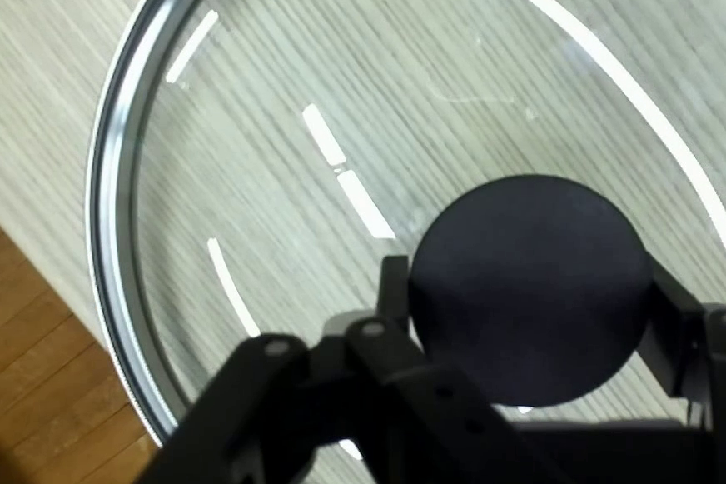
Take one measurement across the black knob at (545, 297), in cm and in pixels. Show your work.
Actual size ≈ 5.7 cm
Edges: (438, 217), (627, 359)
Size in the image = √((627 − 438)² + (359 − 217)²) = 236 px
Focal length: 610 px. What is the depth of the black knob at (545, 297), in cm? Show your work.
Depth = focal length × actual size / size in the image = 610 × 5.7 / 236 = 14.7 cm
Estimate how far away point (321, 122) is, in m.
0.221
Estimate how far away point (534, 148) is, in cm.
21.8
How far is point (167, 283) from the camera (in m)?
0.234
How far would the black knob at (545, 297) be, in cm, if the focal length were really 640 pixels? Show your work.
Depth = focal length × actual size / size in the image = 640 × 5.7 / 236 = 15.5 cm
